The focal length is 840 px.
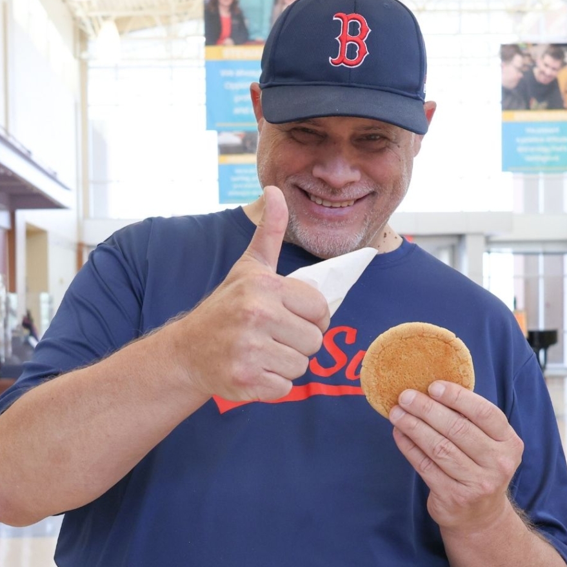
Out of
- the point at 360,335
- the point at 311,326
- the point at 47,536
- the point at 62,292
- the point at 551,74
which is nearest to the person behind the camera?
the point at 311,326

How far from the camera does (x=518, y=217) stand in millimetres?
24156

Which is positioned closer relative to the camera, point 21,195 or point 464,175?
point 21,195

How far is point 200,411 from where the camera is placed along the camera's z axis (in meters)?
1.48

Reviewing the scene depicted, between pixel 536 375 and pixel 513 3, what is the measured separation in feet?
82.6

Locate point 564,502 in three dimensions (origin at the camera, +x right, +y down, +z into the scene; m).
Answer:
(0.53, 0.41, 1.56)

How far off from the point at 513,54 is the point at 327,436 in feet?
46.2

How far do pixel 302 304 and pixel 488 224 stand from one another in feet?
74.3

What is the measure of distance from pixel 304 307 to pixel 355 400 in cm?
44

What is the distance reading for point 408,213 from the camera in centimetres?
2326

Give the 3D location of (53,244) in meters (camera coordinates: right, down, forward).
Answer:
(-5.50, -0.93, 20.04)

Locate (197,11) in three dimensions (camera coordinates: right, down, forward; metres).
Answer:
(-2.61, -8.23, 25.43)

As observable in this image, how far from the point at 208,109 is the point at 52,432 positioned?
10249 mm

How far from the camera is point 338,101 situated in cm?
152

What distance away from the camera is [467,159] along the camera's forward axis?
23.8 meters

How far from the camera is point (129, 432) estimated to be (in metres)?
1.20

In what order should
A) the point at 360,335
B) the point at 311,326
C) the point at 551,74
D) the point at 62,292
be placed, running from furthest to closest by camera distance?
the point at 62,292 → the point at 551,74 → the point at 360,335 → the point at 311,326

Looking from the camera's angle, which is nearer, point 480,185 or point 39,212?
point 39,212

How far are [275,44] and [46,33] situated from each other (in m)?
19.9

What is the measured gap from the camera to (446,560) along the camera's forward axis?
4.99 ft

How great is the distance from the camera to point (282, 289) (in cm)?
112

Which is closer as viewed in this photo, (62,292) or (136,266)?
(136,266)

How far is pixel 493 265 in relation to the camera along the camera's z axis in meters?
24.6
